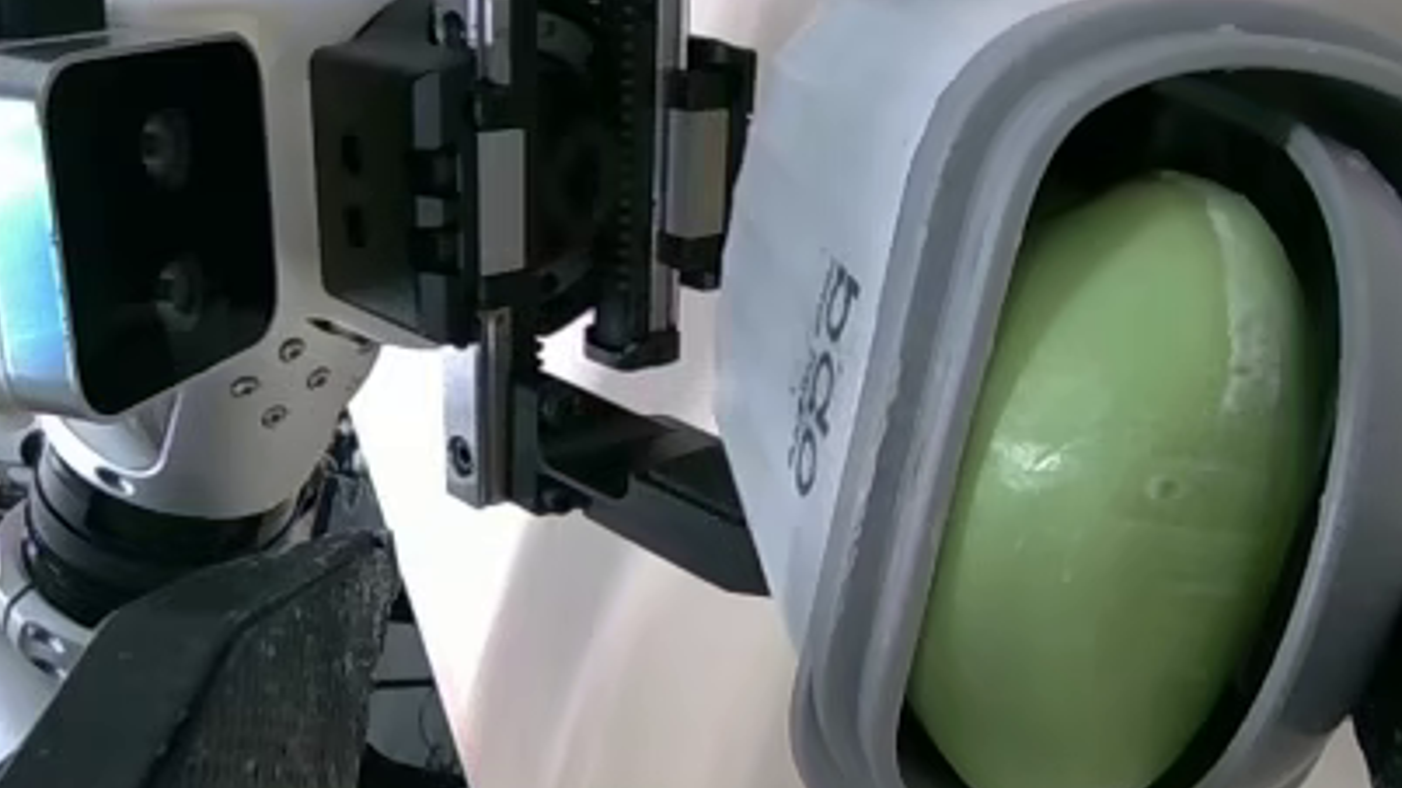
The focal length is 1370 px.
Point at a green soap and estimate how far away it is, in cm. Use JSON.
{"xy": [1142, 437], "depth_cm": 7.6}
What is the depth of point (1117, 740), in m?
0.08
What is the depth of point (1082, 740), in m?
0.08
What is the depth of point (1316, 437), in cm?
7.8
